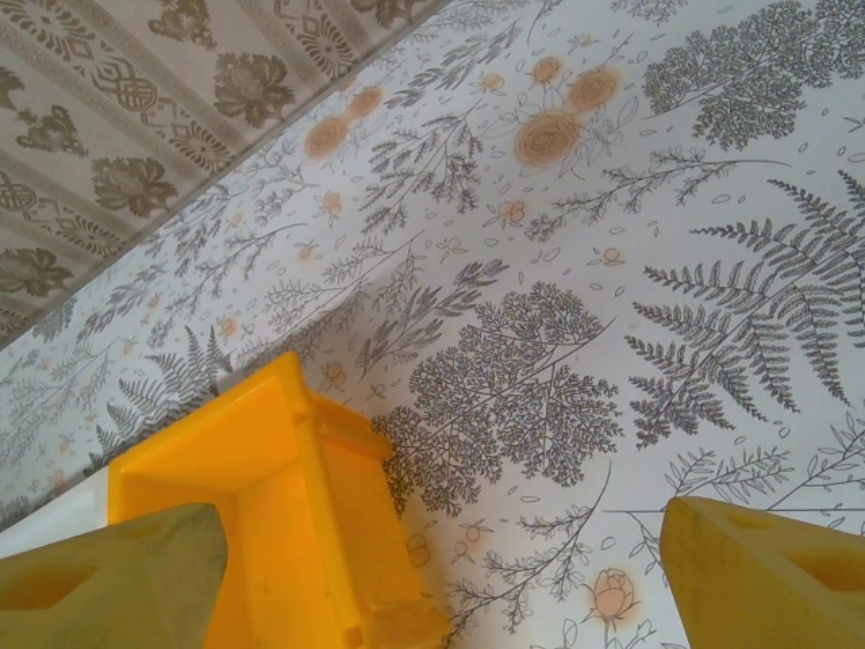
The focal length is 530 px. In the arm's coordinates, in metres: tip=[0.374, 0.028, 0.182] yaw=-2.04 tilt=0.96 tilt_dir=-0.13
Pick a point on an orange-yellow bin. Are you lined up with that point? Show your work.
Orange-yellow bin: pixel (292, 573)
Where the gripper would land if it went straight down: (607, 552)
Offset right in the image ≈ -0.165 m
Offset up in the image ≈ -0.005 m
Image right, in the arm's axes = (cos(yaw), sin(yaw)) = (cos(-2.04), sin(-2.04)) = (-0.452, -0.892)
Image up, in the arm's axes = (-sin(yaw), cos(yaw)) = (0.892, -0.452)
Move = offset right × image right + offset up × image up = -0.165 × (-0.452, -0.892) + (-0.005) × (0.892, -0.452) = (0.070, 0.149) m
New position = tip + move = (0.374, 0.028) + (0.070, 0.149) = (0.444, 0.177) m
Distance to move = √(0.070² + 0.149²) = 0.165 m
Lined up (within 0.02 m)? 0.165 ≥ 0.02, so no
